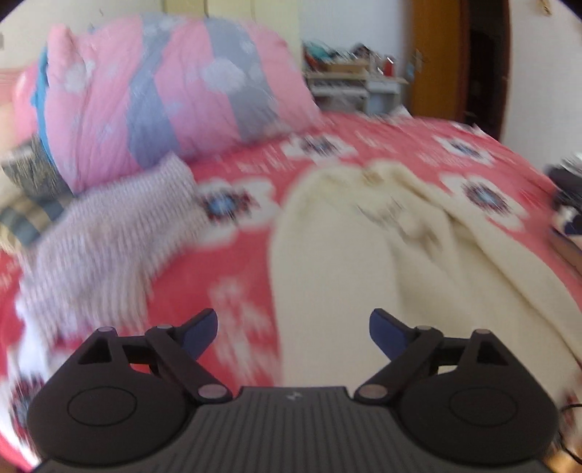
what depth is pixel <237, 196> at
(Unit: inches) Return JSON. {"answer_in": 21.9}
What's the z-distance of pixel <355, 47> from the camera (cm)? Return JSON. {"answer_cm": 190.3}
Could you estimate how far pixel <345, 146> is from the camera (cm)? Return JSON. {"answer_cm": 79.8}
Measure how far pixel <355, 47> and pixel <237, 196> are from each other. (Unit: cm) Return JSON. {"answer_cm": 227.8}
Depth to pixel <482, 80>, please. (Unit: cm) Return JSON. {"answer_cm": 207.9}
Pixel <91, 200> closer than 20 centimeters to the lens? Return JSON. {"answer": false}
